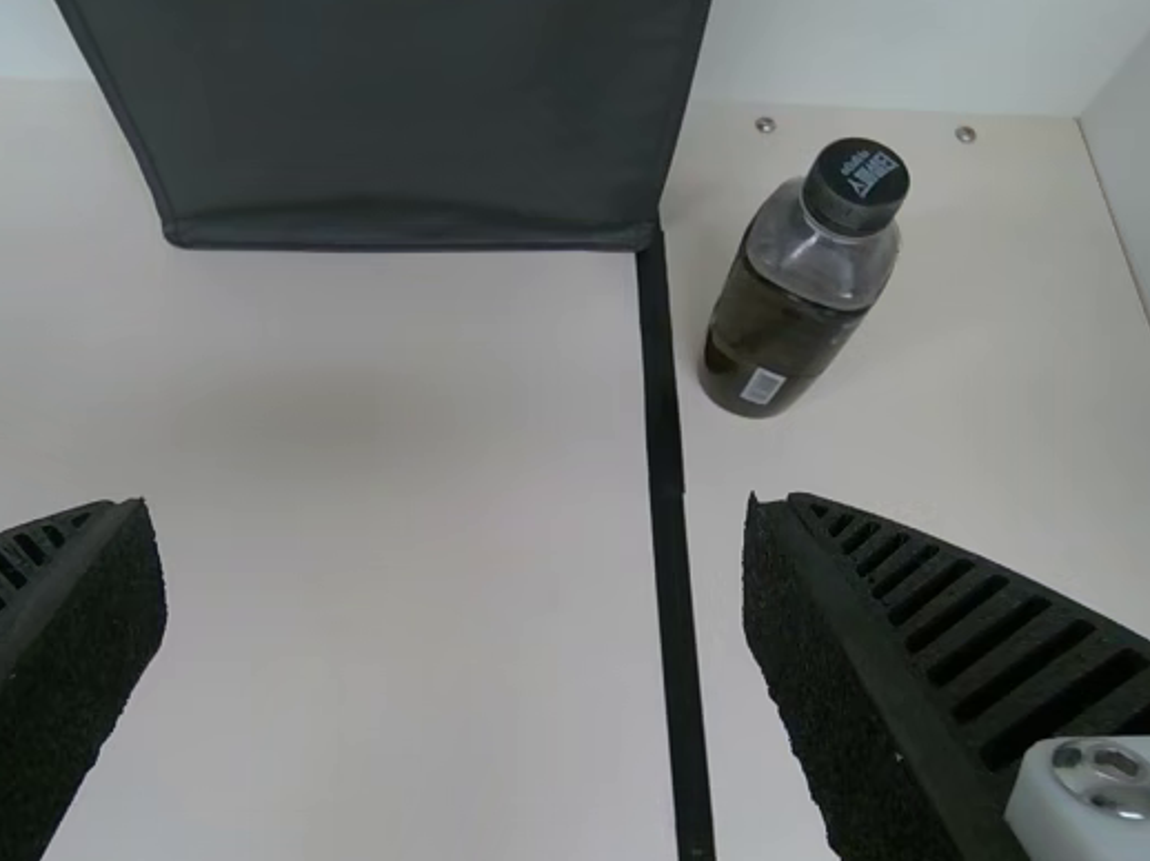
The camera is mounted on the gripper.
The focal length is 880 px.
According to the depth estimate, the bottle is thirty-eight centimetres from the camera.
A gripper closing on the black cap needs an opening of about four centimetres.
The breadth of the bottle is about six centimetres.
